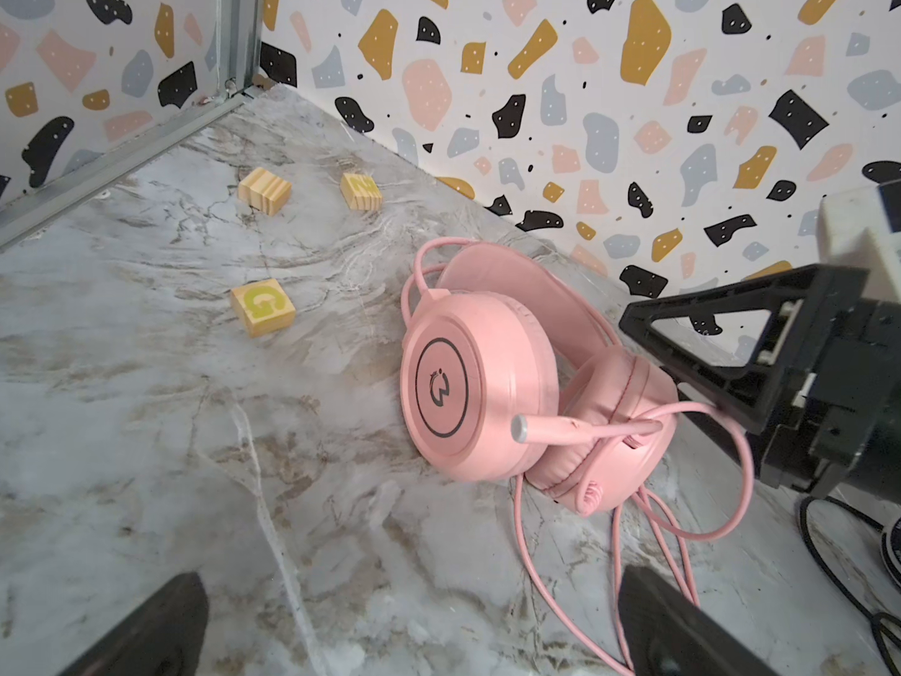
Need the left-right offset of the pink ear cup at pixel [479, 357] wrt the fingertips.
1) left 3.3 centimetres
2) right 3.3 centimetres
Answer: 2) right 3.3 centimetres
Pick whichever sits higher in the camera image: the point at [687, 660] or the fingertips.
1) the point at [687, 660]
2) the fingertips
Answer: 2) the fingertips
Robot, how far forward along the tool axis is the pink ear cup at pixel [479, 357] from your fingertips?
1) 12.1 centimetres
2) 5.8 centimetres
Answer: 1) 12.1 centimetres
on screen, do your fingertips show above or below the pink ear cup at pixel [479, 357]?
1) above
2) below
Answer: 2) below
